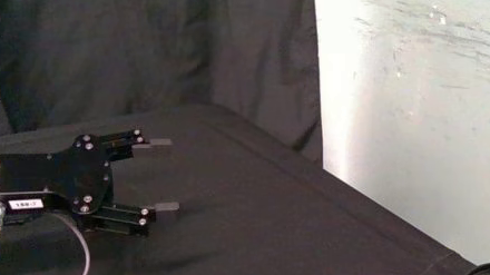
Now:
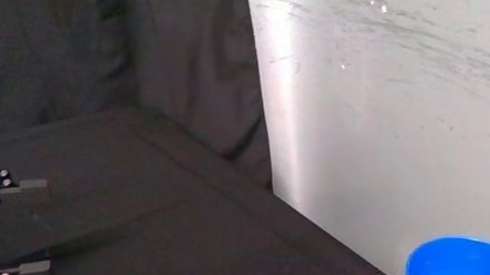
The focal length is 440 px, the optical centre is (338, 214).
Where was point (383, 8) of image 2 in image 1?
[442, 20]
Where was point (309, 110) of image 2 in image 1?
[361, 116]
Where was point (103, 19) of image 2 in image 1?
[188, 24]
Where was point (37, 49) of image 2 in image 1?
[131, 48]
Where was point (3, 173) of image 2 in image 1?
[137, 131]
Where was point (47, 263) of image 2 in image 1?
[177, 204]
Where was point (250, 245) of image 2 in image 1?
[324, 219]
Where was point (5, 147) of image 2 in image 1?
[99, 132]
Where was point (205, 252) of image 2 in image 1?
[285, 222]
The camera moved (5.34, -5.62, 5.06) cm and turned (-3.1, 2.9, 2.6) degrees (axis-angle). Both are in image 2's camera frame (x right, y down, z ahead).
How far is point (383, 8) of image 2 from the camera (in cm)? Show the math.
Match in image 1: (442, 20)
Lens distortion: small
Corrected for the turn = (442, 20) rotated by (3.1, -2.9, -2.6) degrees = (412, -11)
Disparity in x = 412 − 383 = 29 px
Pixels from centre = 412 − 338 = 74 px
Depth = (focal length × move right − pixels from centre × move ahead) / disparity = (440 × 5.34 − 74 × 5.06) / 29 = (2349.6 − 374.44) / 29 = 1975.16 / 29 = 68.1 cm
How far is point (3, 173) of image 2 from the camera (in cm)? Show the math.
Match in image 1: (137, 131)
Lens distortion: small
Corrected for the turn = (137, 131) rotated by (3.1, -2.9, -2.6) degrees = (103, 114)
Disparity in x = 103 − 3 = 100 px
Pixels from centre = 103 − 338 = -235 px
Depth = (focal length × move right − pixels from centre × move ahead) / disparity = (440 × 5.34 − (-235) × 5.06) / 100 = (2349.6 − (-1189.1)) / 100 = 3538.7 / 100 = 35.4 cm
